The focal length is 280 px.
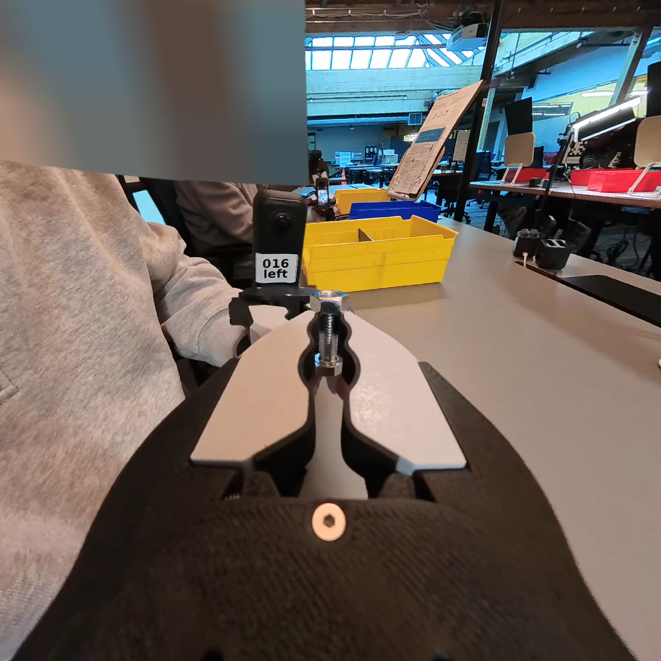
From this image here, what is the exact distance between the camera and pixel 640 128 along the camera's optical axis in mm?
1440

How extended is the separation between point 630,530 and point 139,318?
421 millimetres

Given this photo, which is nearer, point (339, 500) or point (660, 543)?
point (339, 500)

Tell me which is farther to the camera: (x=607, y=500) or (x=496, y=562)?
(x=607, y=500)

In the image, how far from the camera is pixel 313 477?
9.30 inches

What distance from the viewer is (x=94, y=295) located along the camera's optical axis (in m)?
0.226

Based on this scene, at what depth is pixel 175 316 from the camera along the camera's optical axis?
0.345 m

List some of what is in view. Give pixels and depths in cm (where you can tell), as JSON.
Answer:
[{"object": "blue plastic bin", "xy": [393, 210]}, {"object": "light grey fleece sleeve", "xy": [200, 303], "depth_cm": 33.9}, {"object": "grey bench", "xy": [518, 357], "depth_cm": 36.1}, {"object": "yellow plastic divided bin", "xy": [379, 250], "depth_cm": 51.6}]

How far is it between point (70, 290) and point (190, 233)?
100.9cm

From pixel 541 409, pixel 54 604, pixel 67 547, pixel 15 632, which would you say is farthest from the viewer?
pixel 541 409

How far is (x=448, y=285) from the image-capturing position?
57.0cm

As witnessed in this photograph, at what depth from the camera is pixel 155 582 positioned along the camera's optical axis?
4.3cm

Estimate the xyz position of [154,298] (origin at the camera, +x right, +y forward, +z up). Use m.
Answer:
(-0.226, 0.357, 0.041)

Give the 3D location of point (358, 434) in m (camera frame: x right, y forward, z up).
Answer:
(0.007, 0.071, -0.027)

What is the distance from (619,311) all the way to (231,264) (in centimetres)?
107.5

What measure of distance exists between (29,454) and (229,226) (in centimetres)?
95.6

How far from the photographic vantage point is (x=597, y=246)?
234.8cm

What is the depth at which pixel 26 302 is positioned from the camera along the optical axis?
0.600 ft
